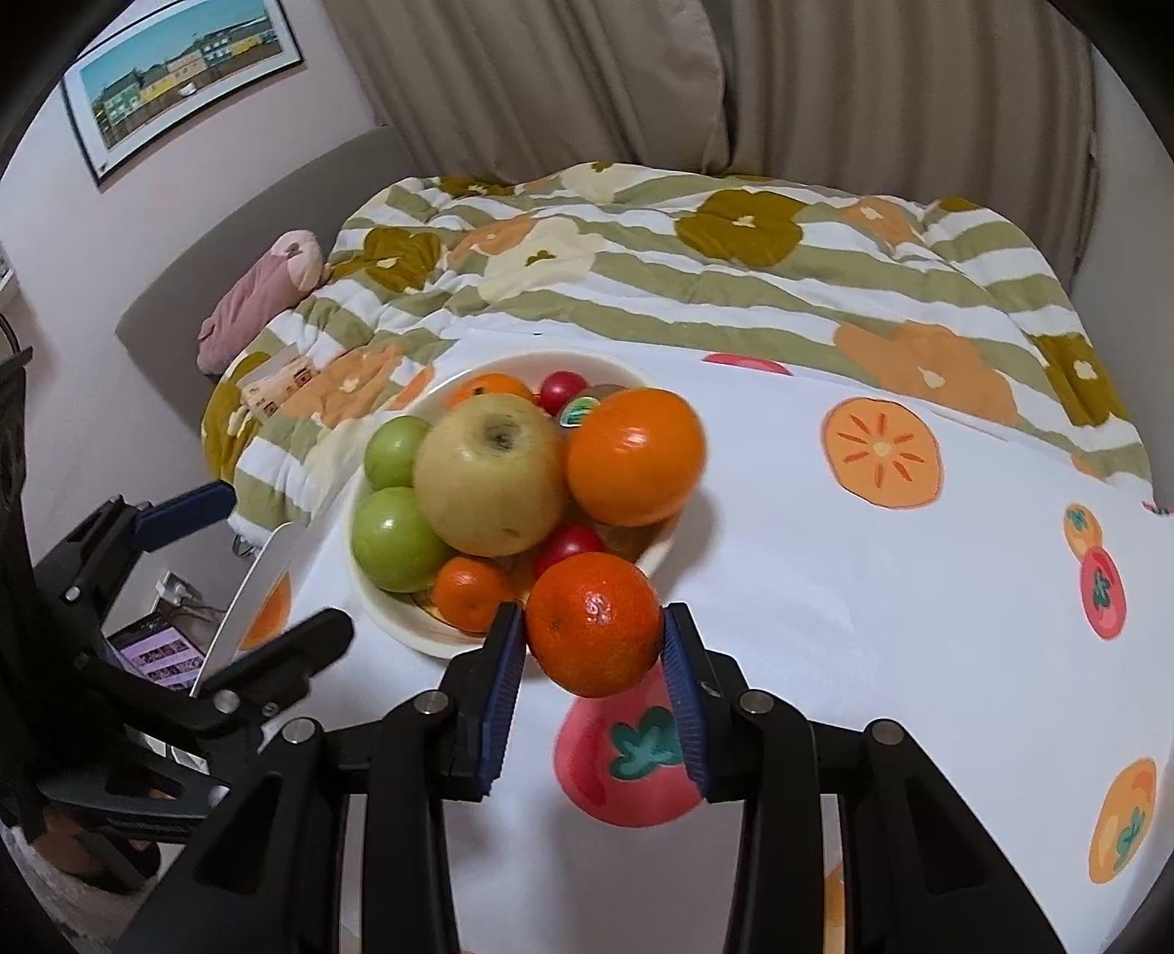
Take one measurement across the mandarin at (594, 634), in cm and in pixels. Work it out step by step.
Real size ≈ 3.9 cm
Edge pixels: (588, 551), (600, 698)
Apparent size = √((600 − 588)² + (698 − 551)²) = 147 px
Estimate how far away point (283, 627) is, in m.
0.244
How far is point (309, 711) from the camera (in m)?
0.210
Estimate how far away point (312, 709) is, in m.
0.210
